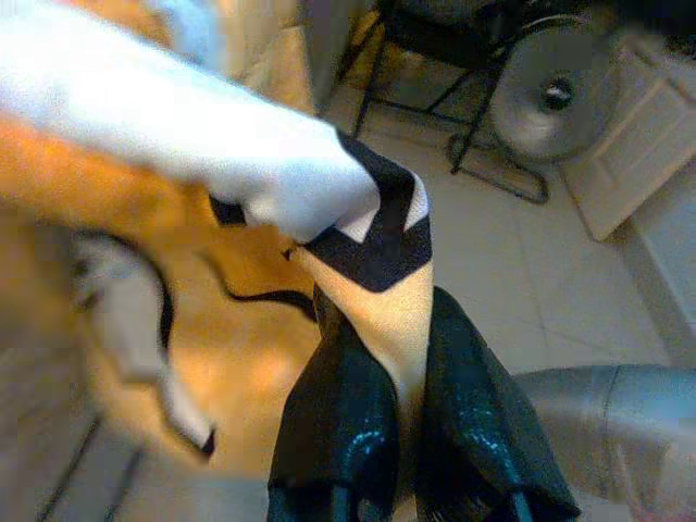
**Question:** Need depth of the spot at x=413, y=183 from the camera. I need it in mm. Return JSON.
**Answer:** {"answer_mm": 72}

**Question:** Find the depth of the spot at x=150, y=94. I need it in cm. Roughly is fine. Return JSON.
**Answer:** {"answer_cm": 7}

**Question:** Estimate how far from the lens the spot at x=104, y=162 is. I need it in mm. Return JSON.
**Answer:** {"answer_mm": 75}

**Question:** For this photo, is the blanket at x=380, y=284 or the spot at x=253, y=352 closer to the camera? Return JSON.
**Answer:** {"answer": "blanket at x=380, y=284"}

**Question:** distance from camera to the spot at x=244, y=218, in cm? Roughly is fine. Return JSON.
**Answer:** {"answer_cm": 7}

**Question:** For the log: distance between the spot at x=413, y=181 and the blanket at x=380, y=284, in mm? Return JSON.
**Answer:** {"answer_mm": 19}

